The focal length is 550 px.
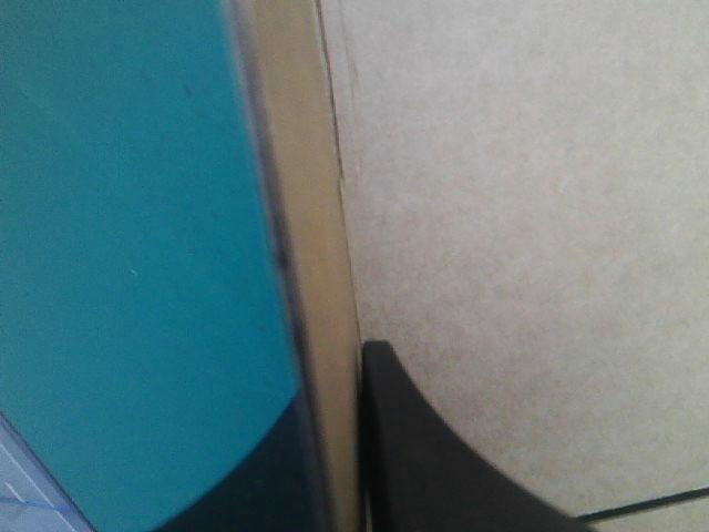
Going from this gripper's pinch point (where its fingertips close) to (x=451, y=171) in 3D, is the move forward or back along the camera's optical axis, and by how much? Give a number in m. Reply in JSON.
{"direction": "forward", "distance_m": 0.099}

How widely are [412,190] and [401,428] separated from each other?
0.154 metres

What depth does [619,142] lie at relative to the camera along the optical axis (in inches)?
7.68

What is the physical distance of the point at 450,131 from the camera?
0.706 feet

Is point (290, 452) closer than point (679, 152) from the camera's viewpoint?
Yes

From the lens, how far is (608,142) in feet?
0.644

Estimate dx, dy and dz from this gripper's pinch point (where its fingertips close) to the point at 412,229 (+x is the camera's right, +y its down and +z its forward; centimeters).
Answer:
(2.5, -3.5, 11.0)

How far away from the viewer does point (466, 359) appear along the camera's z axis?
23.7 cm

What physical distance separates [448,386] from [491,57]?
0.139 meters

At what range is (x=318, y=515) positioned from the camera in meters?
0.062

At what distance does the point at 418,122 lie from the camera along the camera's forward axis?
219 mm

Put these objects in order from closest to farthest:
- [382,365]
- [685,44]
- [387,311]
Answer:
[382,365] < [685,44] < [387,311]

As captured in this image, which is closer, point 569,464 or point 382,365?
point 382,365

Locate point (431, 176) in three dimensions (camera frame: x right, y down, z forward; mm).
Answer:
(33, -25, 222)

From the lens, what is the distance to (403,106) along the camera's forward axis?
0.719 ft

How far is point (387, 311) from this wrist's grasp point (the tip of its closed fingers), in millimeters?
126

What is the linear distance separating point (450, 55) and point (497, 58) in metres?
0.018

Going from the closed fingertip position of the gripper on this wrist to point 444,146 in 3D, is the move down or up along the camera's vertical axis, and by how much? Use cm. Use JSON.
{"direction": "up", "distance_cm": 6.8}

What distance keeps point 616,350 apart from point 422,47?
139 mm

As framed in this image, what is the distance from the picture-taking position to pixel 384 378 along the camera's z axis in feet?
0.321

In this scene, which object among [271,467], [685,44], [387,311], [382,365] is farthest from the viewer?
[387,311]

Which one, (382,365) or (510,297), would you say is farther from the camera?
(510,297)

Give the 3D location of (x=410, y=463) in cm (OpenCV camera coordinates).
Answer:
(0.8, 3.0, 7.2)

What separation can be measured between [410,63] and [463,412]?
0.495ft

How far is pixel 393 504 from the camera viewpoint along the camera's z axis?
2.50 inches

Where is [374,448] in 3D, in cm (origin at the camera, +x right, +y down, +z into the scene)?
(0.4, 3.3, 8.8)

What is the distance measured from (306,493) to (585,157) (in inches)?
6.80
